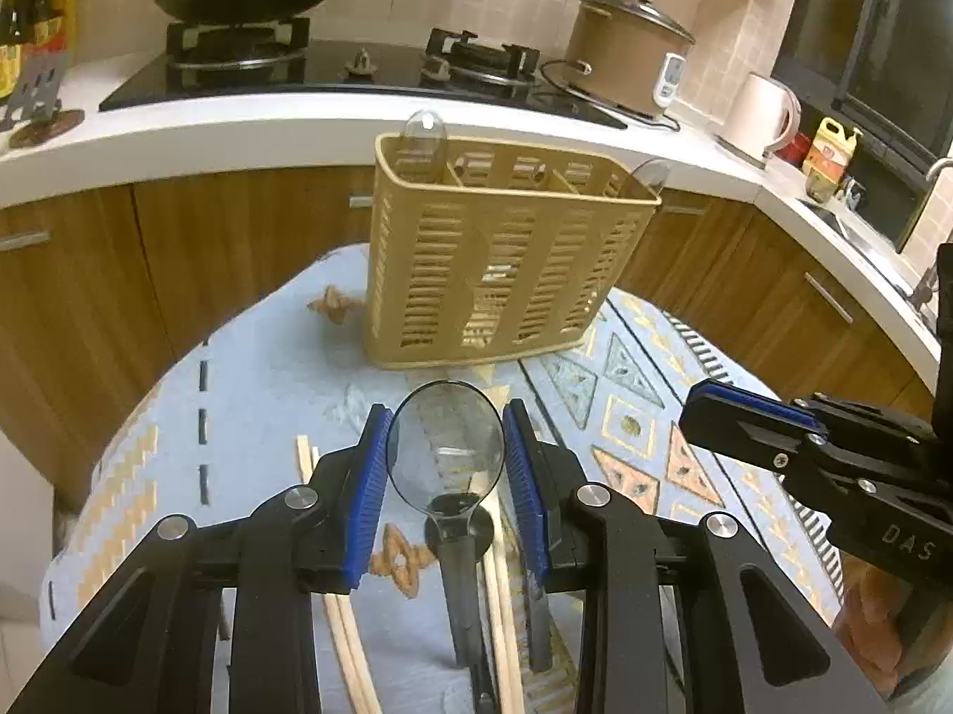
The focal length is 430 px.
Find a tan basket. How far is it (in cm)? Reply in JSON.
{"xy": [498, 245], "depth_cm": 24.7}
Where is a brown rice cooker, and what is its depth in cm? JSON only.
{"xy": [627, 52], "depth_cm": 69.9}
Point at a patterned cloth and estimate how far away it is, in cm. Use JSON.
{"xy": [205, 447], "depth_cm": 22.7}
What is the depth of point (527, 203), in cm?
22.7
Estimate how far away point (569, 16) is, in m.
0.913
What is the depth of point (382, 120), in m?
0.376
